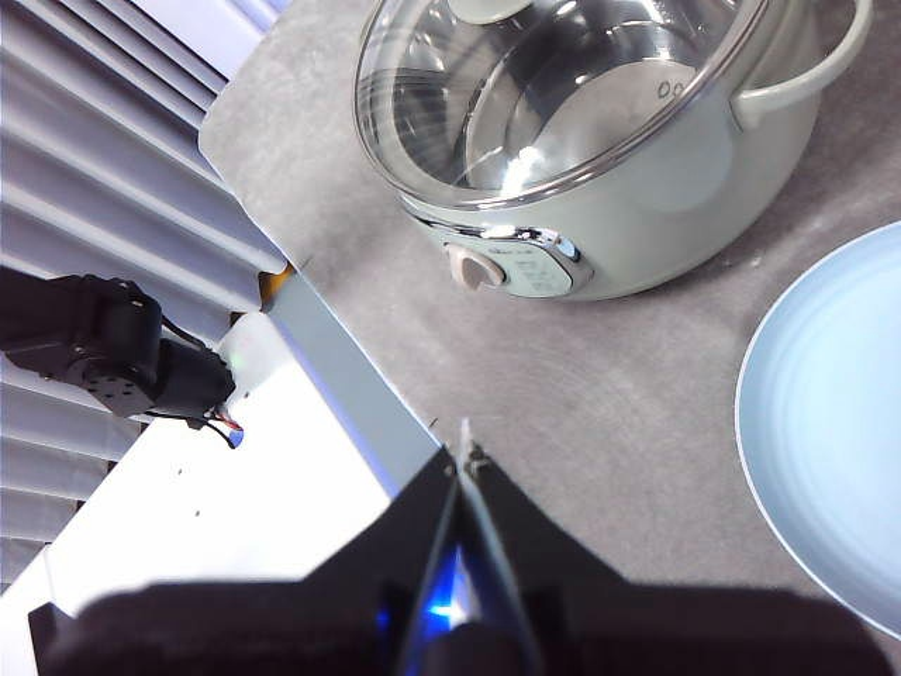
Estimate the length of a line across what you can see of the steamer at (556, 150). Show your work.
True size ~ 23.6 cm
Opposite edges: (365, 150), (803, 150)
Apparent size = 803 - 365 = 438 px
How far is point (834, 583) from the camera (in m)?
0.279
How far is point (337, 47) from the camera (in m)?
0.662
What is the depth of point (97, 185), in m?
1.290
